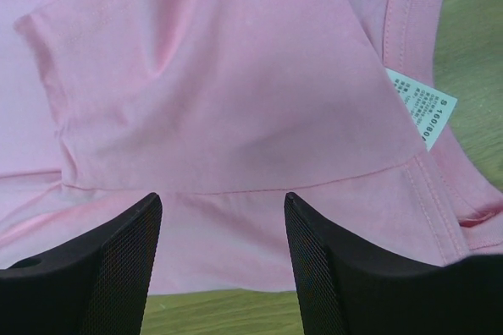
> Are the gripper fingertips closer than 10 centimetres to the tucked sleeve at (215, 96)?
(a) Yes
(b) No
(a) Yes
